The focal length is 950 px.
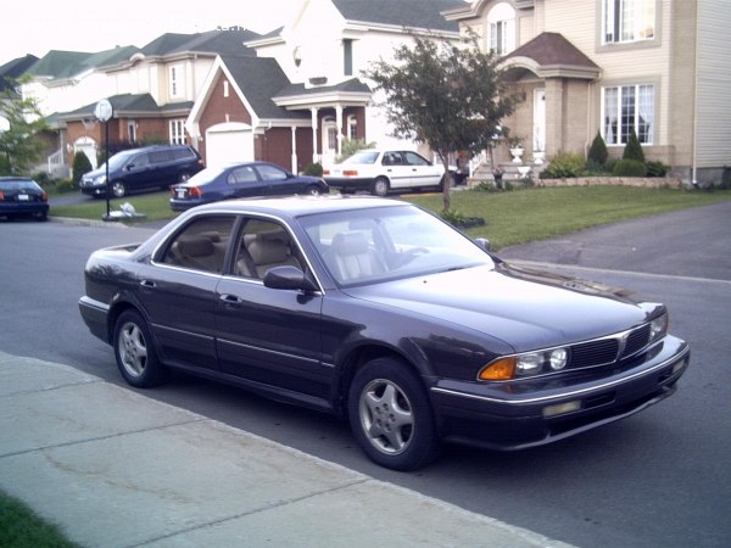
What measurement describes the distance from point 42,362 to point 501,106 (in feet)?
45.8

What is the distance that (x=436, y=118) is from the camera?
20.3 m

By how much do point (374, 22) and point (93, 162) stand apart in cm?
2169

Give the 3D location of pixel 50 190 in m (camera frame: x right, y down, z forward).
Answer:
(-15.35, -4.07, 46.16)

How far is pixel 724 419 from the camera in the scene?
672 cm

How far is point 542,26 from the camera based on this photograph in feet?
107

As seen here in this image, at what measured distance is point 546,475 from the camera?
228 inches

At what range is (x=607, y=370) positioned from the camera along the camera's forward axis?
5684 mm

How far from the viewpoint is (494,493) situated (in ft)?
18.1

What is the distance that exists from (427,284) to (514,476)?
1404 mm

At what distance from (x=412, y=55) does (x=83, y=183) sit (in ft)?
68.2

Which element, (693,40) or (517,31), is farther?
(517,31)

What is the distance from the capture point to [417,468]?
19.1 feet

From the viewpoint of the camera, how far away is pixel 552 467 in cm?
593

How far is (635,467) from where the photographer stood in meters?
5.84

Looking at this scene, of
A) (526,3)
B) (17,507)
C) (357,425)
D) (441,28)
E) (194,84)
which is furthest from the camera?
(194,84)

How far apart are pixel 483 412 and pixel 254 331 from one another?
6.79ft

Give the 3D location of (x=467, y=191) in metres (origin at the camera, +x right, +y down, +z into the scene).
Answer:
(3.15, -2.55, 29.33)

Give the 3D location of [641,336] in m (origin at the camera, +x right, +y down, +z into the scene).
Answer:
(1.74, 0.40, 5.98)

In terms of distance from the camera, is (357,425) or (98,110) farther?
(98,110)

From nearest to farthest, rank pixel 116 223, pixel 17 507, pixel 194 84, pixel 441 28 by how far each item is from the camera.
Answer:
pixel 17 507
pixel 116 223
pixel 441 28
pixel 194 84

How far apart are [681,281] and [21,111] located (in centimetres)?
3761

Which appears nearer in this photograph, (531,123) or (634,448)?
(634,448)
